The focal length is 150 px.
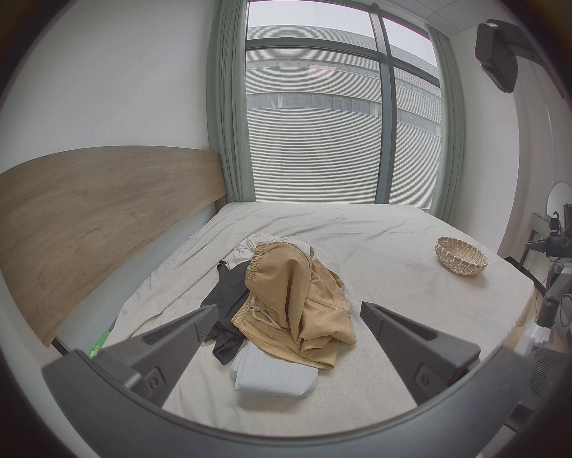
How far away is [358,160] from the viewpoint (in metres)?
1.38

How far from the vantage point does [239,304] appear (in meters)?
0.35

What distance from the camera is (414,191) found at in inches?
53.38

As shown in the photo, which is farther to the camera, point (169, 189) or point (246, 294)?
point (169, 189)

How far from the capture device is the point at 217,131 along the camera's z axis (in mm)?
1128

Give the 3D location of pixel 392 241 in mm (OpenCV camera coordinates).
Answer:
(554, 69, 691)

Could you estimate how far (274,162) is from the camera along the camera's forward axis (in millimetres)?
1388

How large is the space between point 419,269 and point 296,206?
3.189 ft

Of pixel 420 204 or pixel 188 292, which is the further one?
pixel 420 204

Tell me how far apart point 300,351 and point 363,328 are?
0.576ft

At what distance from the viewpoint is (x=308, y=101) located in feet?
3.83

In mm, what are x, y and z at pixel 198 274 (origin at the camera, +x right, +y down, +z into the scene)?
(-309, 163, 492)

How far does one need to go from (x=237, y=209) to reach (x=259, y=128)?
0.80 metres

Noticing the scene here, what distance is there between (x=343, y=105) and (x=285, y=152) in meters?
0.75

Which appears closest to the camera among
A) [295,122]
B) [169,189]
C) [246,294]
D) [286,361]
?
[286,361]

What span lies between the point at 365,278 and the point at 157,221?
0.85m

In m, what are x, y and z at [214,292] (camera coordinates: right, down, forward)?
(-0.195, 0.175, 0.382)

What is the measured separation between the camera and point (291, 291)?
298mm

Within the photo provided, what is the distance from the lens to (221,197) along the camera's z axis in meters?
1.35

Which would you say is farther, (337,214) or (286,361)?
(337,214)

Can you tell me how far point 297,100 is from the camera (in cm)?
116.8

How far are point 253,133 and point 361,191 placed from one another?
48.32 inches

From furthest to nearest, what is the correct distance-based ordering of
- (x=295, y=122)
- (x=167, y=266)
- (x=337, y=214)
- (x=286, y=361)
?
(x=295, y=122)
(x=337, y=214)
(x=167, y=266)
(x=286, y=361)
